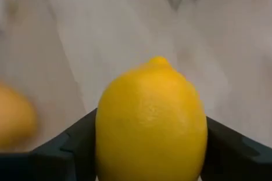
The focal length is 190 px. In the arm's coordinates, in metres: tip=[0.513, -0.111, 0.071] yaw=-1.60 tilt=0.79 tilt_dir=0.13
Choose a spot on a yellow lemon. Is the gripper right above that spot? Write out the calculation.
Yellow lemon: at (150, 124)
Spot straight below the gripper: (149, 116)
Offset right in the picture ≈ 0.002 m
Offset up in the picture ≈ -0.013 m
Picture right, in the arm's axes = (cos(yaw), sin(yaw)) = (cos(-1.60), sin(-1.60)) = (-0.029, -1.000)
Picture up, in the arm's axes = (-sin(yaw), cos(yaw)) = (1.000, -0.029)
Move = offset right × picture right + offset up × picture up = 0.002 × (-0.029, -1.000) + (-0.013) × (1.000, -0.029) = (-0.013, -0.002) m
Goal = tip + move = (0.513, -0.111) + (-0.013, -0.002) = (0.500, -0.113) m
Distance to move = √((-0.013)² + (-0.002)²) = 0.013 m
Lined up (within 0.02 m)? 0.013 < 0.02, so yes
